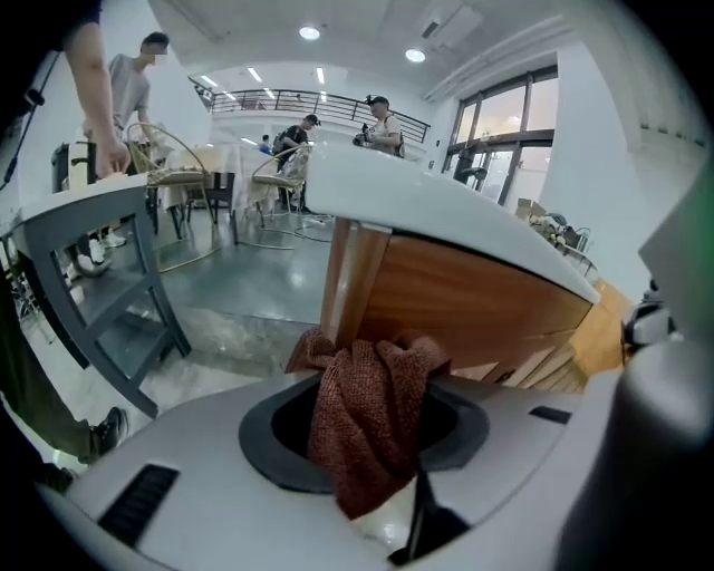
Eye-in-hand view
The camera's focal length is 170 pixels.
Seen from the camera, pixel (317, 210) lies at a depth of 0.06m.
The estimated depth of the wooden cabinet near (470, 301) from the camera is 0.10m.
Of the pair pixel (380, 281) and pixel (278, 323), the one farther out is pixel (278, 323).
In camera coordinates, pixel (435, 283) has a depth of 0.10m.
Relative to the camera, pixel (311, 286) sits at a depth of 0.76m.
